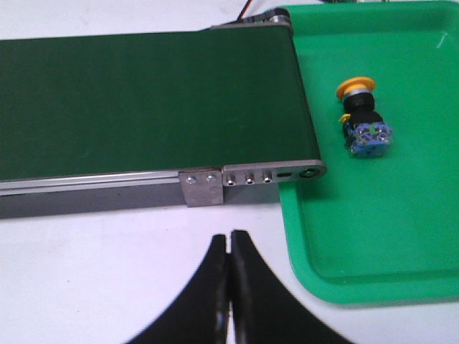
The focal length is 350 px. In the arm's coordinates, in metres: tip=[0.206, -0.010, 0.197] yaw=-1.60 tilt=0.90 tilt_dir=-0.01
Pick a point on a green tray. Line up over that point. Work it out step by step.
Green tray: at (371, 227)
Where the gripper would land: (243, 328)
Offset right in the picture ≈ 0.116 m
Offset up in the picture ≈ 0.078 m
Picture right, in the arm's axes = (cos(yaw), sin(yaw)) = (cos(-1.60), sin(-1.60)) = (-0.029, -1.000)
Picture up, in the arm's axes = (-sin(yaw), cos(yaw)) = (1.000, -0.029)
Move = offset right * picture right + offset up * picture up = 0.116 * (-0.029, -1.000) + 0.078 * (1.000, -0.029) = (0.075, -0.118) m
Target = tip + move = (0.206, -0.010) + (0.075, -0.118) = (0.281, -0.128) m
Distance to move = sqrt(0.075^2 + (-0.118)^2) = 0.140 m
Lined up to begin with (within 0.02 m)? 0.140 >= 0.02, so no
